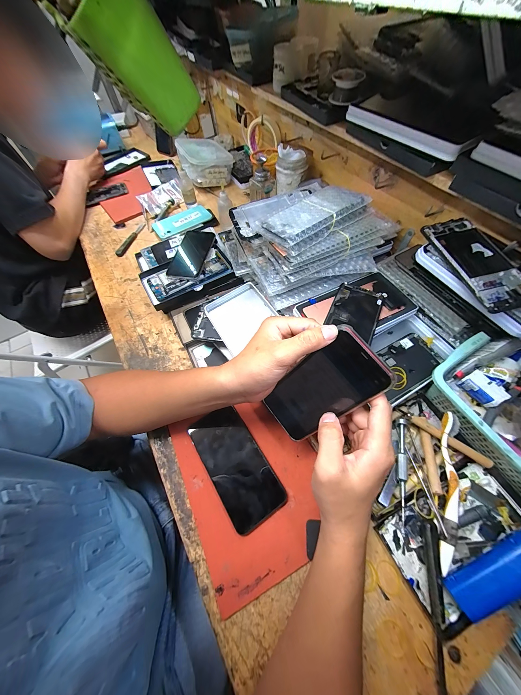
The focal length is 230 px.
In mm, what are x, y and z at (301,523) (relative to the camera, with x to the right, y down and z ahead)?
(52, 221, 288)

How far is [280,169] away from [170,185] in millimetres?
329

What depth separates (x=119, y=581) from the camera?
0.246 m

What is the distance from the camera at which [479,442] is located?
298 mm

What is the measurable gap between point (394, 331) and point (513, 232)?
0.191m

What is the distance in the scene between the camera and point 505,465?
282 mm

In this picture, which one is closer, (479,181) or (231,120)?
(479,181)

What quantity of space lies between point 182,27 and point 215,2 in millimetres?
164

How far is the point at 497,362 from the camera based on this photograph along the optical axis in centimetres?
33.3

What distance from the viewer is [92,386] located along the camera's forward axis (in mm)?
314

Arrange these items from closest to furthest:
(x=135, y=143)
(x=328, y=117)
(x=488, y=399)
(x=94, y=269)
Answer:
(x=488, y=399), (x=328, y=117), (x=94, y=269), (x=135, y=143)

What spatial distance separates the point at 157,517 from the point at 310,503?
28.2 cm

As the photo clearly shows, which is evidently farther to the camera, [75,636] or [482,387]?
[482,387]

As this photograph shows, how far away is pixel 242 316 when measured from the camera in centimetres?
43.7

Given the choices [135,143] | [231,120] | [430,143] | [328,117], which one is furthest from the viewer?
[135,143]

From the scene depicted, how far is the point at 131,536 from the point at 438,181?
2.055 feet

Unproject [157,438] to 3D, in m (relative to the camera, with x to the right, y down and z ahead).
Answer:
(-0.156, 0.137, 0.347)

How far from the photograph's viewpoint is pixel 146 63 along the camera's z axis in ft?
0.761

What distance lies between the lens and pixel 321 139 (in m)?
0.486

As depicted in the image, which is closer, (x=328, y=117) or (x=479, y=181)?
(x=479, y=181)

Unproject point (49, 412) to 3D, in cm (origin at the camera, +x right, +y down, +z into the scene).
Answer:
(-23.8, 7.4, 25.8)

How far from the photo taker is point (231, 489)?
0.982ft
